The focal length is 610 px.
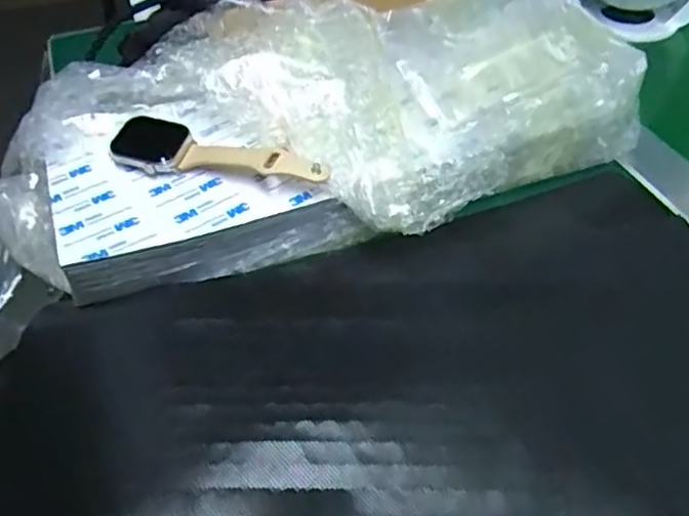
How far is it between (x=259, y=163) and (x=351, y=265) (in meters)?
0.08

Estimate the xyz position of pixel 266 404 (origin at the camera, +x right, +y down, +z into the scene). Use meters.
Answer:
(-0.044, 0.083, 0.344)

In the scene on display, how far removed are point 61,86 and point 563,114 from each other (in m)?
0.30

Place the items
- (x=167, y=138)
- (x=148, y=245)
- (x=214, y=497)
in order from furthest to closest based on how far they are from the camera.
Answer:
(x=167, y=138), (x=148, y=245), (x=214, y=497)

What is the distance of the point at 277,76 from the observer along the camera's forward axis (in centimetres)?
36.3

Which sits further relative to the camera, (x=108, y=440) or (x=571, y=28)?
(x=571, y=28)

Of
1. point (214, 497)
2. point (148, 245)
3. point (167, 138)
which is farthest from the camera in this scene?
point (167, 138)

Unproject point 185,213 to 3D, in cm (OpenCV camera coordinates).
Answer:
(-8.7, -2.4, 33.2)

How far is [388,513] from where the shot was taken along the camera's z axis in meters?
0.25

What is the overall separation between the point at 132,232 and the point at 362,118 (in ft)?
0.45

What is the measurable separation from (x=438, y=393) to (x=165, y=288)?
163 mm

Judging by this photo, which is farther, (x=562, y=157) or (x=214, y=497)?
(x=562, y=157)

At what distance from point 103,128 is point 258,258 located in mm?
128

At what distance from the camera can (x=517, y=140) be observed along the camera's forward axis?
351 mm

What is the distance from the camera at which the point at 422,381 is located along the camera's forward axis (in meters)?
0.35

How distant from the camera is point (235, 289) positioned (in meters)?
0.34

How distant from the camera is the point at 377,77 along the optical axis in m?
0.36

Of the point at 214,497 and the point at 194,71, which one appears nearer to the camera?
the point at 214,497

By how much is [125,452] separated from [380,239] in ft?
0.60

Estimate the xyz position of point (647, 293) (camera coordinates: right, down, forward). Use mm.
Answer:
(167, 20, 337)

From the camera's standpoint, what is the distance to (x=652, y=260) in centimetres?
34.8

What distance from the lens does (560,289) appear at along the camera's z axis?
1.147ft

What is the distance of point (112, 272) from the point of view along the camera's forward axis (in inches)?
12.48
